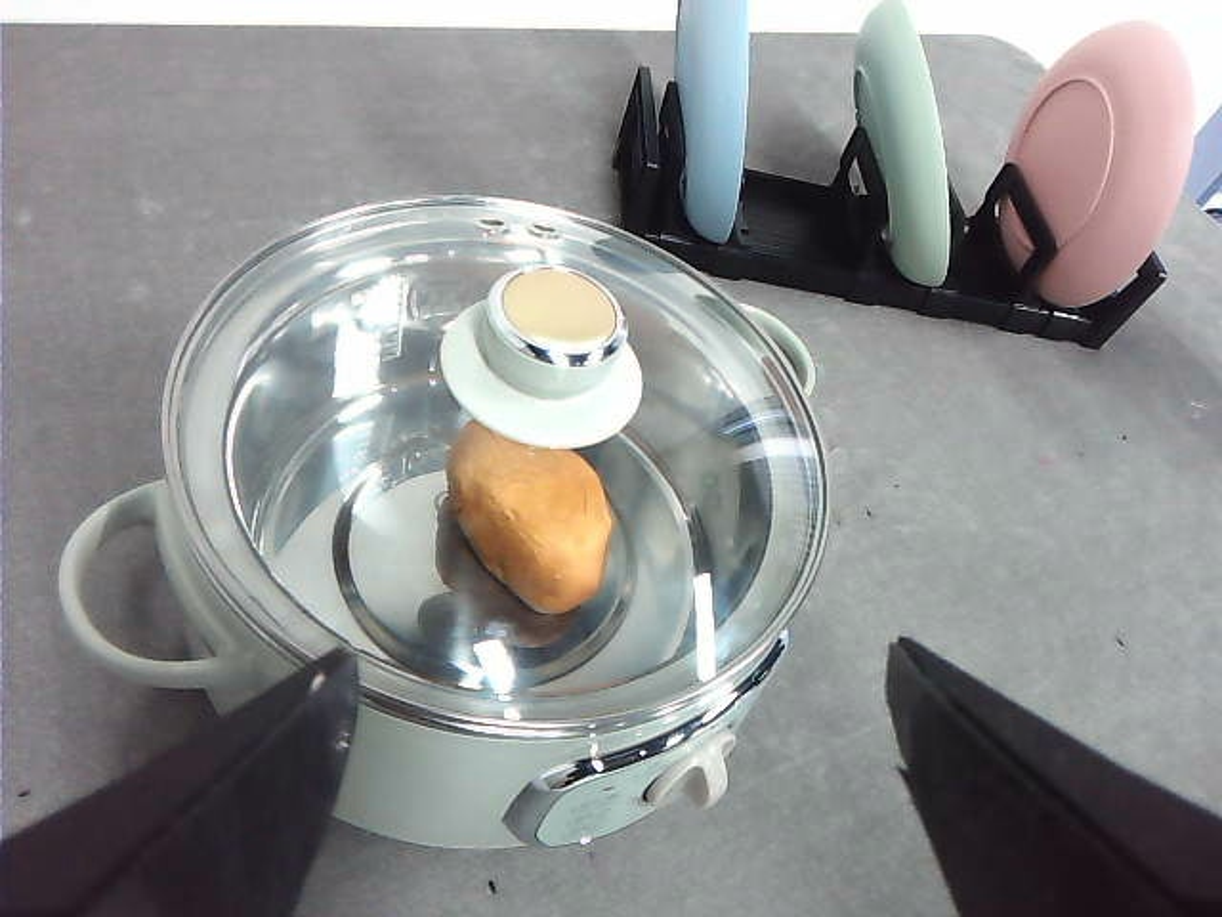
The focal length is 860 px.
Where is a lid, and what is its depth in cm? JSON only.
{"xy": [312, 421], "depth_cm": 36.9}
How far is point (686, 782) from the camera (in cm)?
31.1
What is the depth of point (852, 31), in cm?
97.6
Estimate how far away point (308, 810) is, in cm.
10.8
